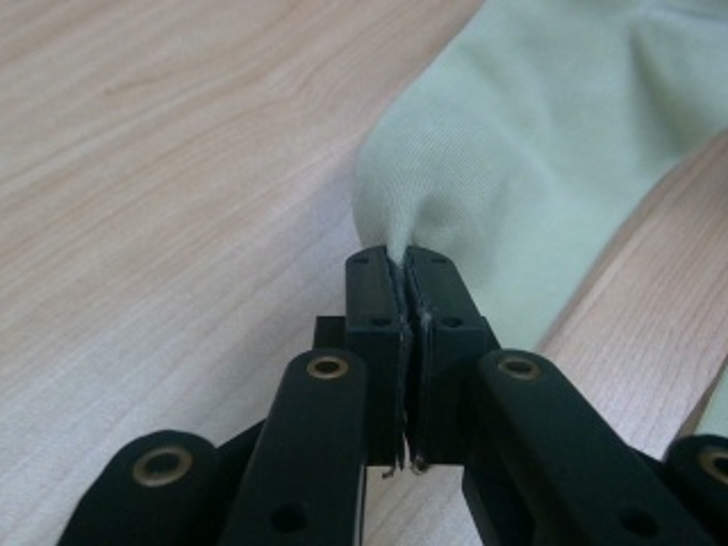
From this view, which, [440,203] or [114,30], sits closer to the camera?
[440,203]

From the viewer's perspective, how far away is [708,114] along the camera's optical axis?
185 mm

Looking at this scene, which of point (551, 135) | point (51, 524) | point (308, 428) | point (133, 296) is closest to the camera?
point (308, 428)

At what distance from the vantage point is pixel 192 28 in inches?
7.79

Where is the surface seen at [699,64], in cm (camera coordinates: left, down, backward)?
(-12.6, -7.8, -18.8)

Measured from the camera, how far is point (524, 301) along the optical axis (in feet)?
0.487

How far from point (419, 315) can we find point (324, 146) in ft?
0.349

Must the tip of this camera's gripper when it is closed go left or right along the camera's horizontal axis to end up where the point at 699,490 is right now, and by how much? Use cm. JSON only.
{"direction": "right", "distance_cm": 3.2}

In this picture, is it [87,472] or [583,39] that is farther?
[583,39]

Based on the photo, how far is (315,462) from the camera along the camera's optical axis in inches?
2.22

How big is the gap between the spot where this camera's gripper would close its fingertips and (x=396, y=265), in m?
0.011

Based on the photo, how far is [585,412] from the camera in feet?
0.213

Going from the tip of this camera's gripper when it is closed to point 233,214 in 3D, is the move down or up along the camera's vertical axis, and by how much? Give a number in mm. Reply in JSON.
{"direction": "up", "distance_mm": 26}

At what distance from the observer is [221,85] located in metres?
0.185

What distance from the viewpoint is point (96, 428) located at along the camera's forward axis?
0.419 feet

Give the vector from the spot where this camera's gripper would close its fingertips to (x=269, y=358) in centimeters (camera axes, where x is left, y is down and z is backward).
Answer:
(3.3, 1.7, -2.6)

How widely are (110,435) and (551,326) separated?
0.416 feet

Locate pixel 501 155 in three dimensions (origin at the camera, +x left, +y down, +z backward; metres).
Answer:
(-0.046, -0.039, -0.168)

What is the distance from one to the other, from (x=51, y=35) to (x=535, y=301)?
0.208m

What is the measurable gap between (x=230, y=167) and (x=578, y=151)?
0.124 metres

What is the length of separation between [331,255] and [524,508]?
0.105 meters

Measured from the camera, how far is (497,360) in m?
0.076

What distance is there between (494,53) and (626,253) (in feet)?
0.286

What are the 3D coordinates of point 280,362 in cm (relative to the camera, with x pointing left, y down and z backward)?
(2.4, 2.5, -14.0)

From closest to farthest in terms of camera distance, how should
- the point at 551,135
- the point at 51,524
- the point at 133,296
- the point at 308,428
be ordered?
the point at 308,428 < the point at 51,524 < the point at 133,296 < the point at 551,135

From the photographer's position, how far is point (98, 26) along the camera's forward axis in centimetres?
19.5

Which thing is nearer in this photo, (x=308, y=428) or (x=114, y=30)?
(x=308, y=428)
